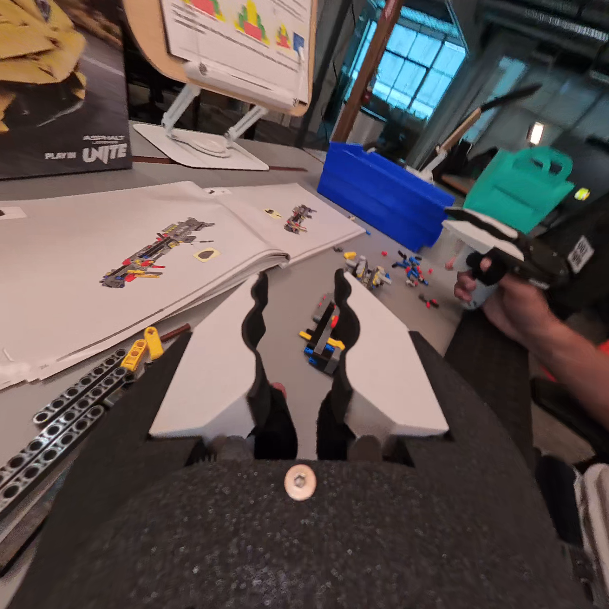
Identify the one closer to the camera: the open instruction booklet at pixel (132, 250) or point (275, 230).
the open instruction booklet at pixel (132, 250)

Is point (492, 420) at less than 4cm from the camera?
no

Could you figure out which of the grey table at pixel (290, 329) and point (452, 194) is farther away?
point (452, 194)

Depth of point (166, 337) from the viewer?
19.7cm

does point (55, 573) sit closer to the lens than point (607, 67) does
yes

Camera distance of point (87, 75)?
26.7cm

